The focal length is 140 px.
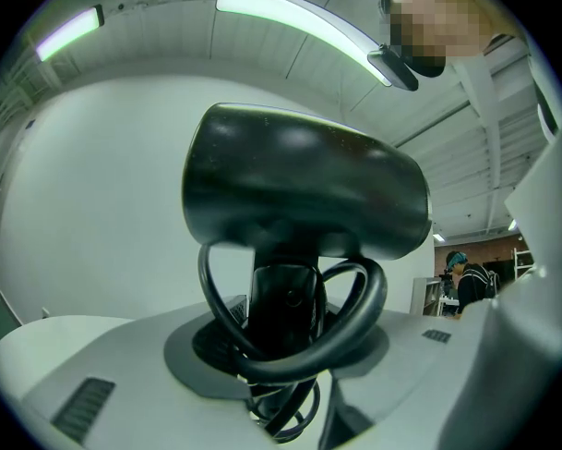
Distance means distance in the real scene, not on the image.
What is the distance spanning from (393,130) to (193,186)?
87.90 inches

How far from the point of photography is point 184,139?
54.8cm

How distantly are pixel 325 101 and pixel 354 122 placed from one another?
373 mm

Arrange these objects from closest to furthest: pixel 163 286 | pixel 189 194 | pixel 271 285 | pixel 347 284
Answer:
pixel 189 194, pixel 271 285, pixel 163 286, pixel 347 284

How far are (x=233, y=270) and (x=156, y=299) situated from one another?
35.0 cm

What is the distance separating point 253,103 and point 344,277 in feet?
4.004

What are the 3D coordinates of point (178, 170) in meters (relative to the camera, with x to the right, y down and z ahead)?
(-0.459, -0.248, 0.520)

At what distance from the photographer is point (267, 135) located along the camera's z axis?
0.191 feet

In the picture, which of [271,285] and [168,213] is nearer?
[271,285]

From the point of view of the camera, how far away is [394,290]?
79.1 centimetres

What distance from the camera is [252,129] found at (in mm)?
57

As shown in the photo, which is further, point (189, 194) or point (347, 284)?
point (347, 284)

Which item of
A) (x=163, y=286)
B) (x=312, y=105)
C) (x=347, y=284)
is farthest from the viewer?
(x=312, y=105)

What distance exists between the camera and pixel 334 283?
676 millimetres

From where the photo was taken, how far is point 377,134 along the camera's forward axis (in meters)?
1.330

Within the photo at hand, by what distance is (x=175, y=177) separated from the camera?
51.1 centimetres

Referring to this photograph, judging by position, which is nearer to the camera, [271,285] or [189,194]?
[189,194]

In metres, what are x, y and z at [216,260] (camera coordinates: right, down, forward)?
(-0.258, 0.140, 0.516)

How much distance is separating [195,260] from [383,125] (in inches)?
87.43

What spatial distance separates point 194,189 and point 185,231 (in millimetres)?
552

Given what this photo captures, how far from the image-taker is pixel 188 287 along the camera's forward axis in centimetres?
45.7

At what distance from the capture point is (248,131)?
5.7cm

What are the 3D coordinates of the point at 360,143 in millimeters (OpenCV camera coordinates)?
(43, -44, 63)
